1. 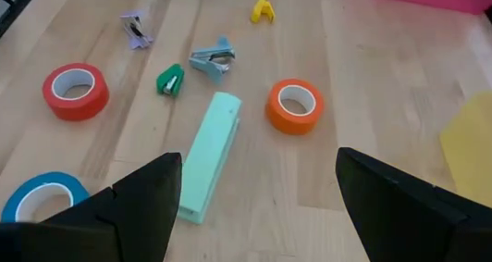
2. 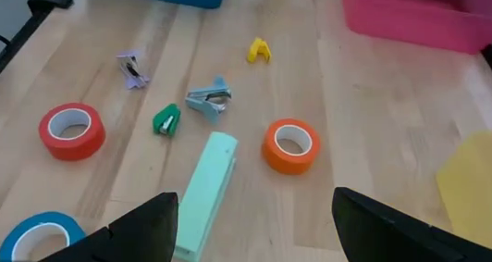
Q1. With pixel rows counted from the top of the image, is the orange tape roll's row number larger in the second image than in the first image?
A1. Yes.

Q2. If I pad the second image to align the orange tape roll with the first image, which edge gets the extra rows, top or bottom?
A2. Bottom.

